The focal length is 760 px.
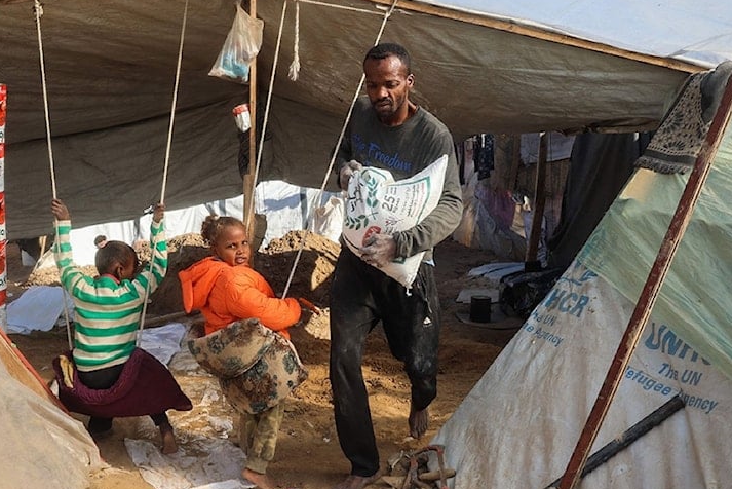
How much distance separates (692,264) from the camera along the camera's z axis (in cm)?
262

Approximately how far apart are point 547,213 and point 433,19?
5911 millimetres

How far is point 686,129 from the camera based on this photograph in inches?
134

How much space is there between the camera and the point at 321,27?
4148 mm

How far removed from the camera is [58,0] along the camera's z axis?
3.62 meters

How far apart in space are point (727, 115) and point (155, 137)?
529 centimetres

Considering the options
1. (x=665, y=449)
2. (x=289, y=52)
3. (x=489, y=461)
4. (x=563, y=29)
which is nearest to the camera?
(x=665, y=449)

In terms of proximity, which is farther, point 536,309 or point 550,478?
point 536,309

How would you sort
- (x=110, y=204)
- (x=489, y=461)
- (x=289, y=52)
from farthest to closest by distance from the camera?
(x=110, y=204)
(x=289, y=52)
(x=489, y=461)

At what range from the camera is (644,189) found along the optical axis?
315 cm

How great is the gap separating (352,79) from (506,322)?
2.82 metres

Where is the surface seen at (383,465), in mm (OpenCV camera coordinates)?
(75, 971, 3358)

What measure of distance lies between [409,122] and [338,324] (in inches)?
32.6

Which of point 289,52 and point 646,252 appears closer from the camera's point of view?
point 646,252

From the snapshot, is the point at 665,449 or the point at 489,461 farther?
the point at 489,461

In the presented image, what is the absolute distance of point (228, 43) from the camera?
3748 millimetres

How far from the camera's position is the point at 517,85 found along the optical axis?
14.3ft

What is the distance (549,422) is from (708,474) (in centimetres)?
63

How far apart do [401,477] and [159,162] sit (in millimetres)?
4142

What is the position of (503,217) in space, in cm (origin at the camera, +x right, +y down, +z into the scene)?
(197, -39, 1108)

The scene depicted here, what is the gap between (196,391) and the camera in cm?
442

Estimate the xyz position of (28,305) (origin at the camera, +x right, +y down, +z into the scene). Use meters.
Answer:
(-2.86, 0.52, 6.33)

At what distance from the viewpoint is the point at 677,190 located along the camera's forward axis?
3016 mm
